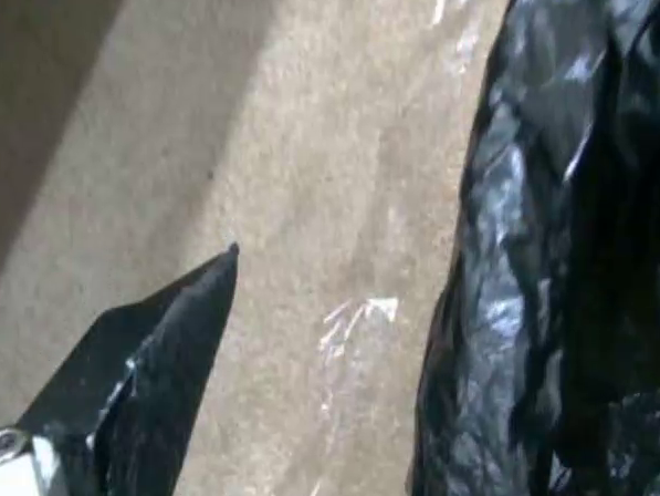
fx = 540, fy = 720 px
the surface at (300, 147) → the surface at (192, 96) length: 10.3 centimetres
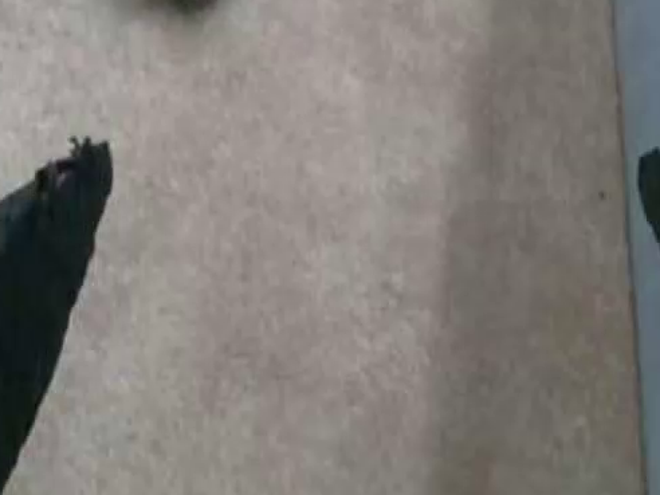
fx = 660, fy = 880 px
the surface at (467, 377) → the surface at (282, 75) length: 20.8 centimetres
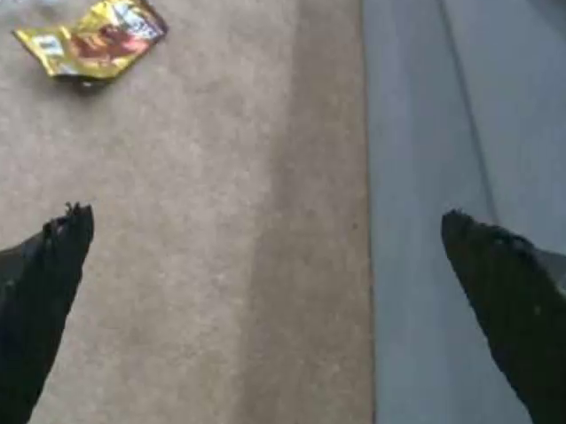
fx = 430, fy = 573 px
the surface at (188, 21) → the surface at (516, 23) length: 44.2 centimetres
